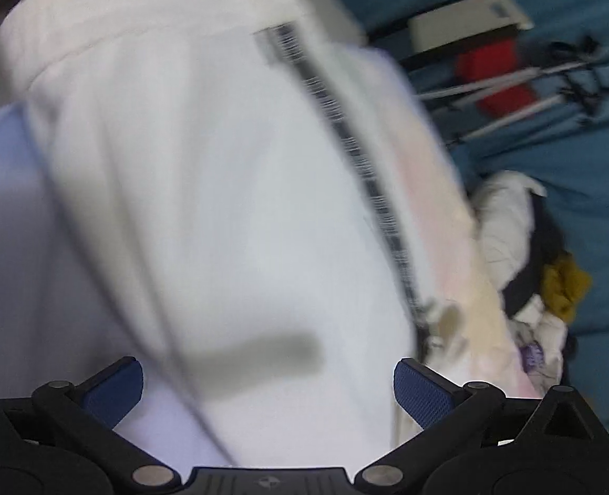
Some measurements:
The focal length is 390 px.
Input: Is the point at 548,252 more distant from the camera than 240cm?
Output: No
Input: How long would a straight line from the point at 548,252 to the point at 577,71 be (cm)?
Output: roughly 66.5cm
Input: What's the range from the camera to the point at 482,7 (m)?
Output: Close to 1.034m.
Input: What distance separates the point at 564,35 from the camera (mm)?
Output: The depth is 1127mm.
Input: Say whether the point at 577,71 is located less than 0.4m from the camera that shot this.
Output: No
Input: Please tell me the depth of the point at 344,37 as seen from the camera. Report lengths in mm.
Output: Approximately 1147mm.
